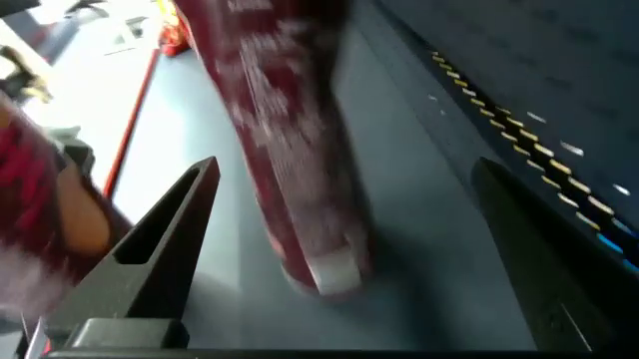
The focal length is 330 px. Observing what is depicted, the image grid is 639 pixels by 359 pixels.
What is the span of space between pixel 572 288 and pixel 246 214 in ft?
0.665

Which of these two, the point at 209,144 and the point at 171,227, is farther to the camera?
the point at 209,144

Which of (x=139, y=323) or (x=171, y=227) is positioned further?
(x=171, y=227)

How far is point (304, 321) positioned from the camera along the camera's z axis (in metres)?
0.185

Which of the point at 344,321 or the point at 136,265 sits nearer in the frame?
the point at 136,265

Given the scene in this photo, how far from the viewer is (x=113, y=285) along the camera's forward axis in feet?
0.237

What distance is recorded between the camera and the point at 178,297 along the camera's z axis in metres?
0.090

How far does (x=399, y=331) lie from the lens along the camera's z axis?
177 mm

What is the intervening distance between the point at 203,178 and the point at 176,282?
0.118ft

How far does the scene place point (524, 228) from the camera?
0.292ft

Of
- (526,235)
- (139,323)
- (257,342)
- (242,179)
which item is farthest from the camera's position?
(242,179)

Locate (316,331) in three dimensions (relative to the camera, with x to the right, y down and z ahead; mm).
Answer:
(-2, 84, 180)

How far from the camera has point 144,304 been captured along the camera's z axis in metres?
0.072

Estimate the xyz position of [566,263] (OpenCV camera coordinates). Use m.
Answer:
(0.057, 0.020, 0.075)

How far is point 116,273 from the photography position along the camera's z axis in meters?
0.075

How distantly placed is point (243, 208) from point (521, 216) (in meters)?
0.193

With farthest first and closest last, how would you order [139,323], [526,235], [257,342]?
[257,342] > [526,235] > [139,323]

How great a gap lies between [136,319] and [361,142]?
23.1 cm

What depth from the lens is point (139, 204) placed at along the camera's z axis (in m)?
0.273

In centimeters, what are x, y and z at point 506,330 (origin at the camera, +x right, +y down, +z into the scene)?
(9.7, 7.8, 16.8)

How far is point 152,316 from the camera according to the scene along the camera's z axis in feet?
0.248

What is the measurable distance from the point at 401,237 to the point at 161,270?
0.534ft

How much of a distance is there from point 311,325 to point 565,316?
0.442 ft
